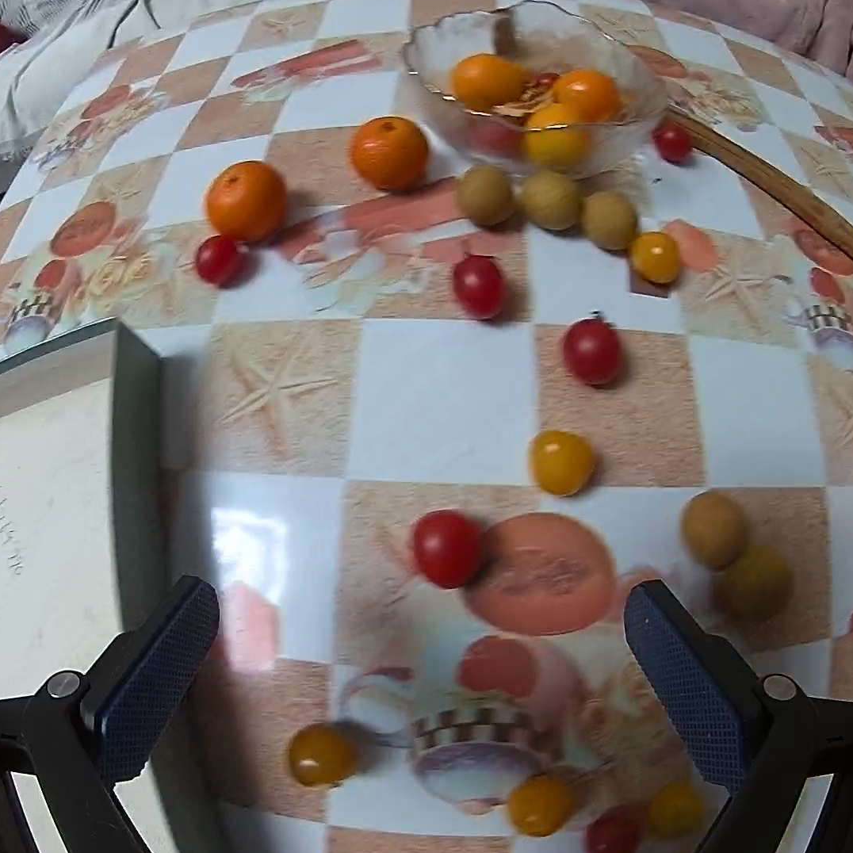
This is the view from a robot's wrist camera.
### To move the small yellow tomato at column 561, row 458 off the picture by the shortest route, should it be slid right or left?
right

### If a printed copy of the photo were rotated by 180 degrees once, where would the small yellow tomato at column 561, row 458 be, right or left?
left

